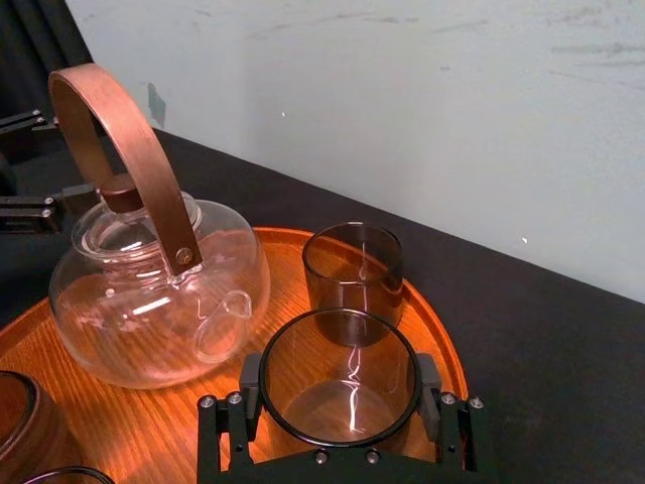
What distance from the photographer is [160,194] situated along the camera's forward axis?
0.642 feet

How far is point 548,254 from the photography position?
335mm

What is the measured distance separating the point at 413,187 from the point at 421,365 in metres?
0.263

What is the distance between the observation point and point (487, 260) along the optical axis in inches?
13.68

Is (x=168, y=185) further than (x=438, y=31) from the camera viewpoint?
No

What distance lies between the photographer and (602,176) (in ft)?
0.921

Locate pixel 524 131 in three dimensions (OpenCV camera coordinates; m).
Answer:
(0.153, -0.090, 0.302)

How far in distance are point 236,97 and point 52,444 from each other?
45.8 cm

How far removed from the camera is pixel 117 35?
69.6 cm

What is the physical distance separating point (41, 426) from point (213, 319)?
3.70 inches

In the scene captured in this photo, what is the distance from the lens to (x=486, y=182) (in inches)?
13.55

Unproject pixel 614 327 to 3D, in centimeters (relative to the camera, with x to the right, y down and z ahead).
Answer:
(20.3, 5.5, 27.5)

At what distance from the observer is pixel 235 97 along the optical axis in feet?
1.768

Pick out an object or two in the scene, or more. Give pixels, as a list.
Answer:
- glass (339, 375)

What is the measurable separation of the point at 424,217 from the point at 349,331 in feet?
0.805

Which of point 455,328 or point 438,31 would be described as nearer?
point 455,328

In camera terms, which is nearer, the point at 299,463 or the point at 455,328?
the point at 299,463

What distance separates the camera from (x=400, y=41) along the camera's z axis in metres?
0.337
